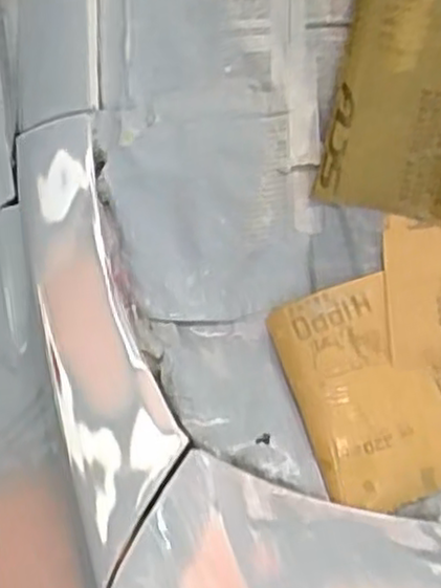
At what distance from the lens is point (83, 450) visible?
1.460ft

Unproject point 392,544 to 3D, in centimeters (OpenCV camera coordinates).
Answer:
(10.0, 14.6, 42.7)

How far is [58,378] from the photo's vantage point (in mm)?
470

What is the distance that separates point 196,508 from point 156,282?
0.15 metres

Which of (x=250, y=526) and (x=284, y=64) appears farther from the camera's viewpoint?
(x=284, y=64)

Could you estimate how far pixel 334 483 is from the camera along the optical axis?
0.44 metres

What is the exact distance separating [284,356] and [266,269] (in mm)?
57

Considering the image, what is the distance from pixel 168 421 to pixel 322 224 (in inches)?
6.23

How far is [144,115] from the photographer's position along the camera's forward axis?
0.50 meters

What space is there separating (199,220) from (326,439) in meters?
0.16

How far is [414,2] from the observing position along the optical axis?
1.640ft

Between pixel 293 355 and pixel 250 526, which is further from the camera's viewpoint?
pixel 293 355

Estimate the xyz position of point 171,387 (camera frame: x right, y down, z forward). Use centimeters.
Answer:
(-3.1, 5.9, 46.4)

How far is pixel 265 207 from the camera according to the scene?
19.33 inches

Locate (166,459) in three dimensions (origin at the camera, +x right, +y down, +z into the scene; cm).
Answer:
(-3.2, 9.8, 42.8)

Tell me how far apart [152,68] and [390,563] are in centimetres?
34.1

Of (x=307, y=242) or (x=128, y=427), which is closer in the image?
(x=128, y=427)

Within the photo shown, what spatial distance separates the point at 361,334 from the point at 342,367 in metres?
0.02

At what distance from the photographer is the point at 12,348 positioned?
54.8 centimetres

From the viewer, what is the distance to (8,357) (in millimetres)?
549

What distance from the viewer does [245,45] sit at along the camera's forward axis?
0.50 meters
